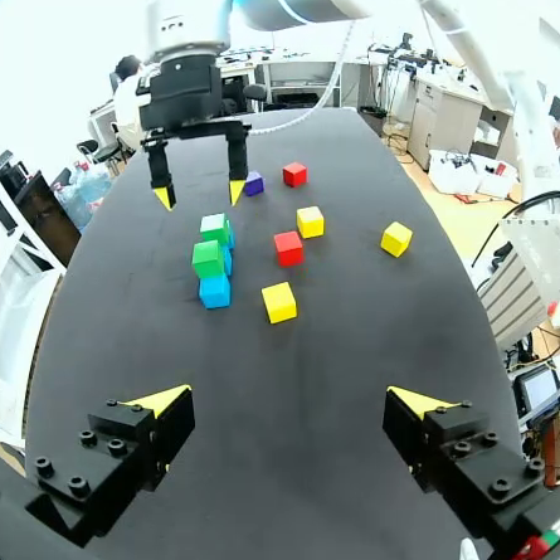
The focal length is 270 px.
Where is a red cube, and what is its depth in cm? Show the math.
Pixel: (288, 243)
Edges: (286, 233), (292, 264)
Span in the image = sqrt((292 - 286)**2 + (264 - 233)**2) = 32 px
True span ~ 4.0 cm
Distance = focal length * true span / span in the image = 270 * 4.0 / 32 = 33.8 cm
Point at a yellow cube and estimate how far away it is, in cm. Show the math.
Pixel: (280, 301)
Edges: (274, 284), (285, 319)
Span in the image = sqrt((285 - 274)**2 + (319 - 284)**2) = 37 px
True span ~ 4.1 cm
Distance = focal length * true span / span in the image = 270 * 4.1 / 37 = 29.9 cm
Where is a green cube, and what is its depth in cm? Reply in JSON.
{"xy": [207, 256], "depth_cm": 28.8}
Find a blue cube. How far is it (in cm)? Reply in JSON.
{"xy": [215, 288], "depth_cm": 29.9}
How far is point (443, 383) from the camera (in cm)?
24.5
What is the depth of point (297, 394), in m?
0.26
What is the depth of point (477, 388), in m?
0.23
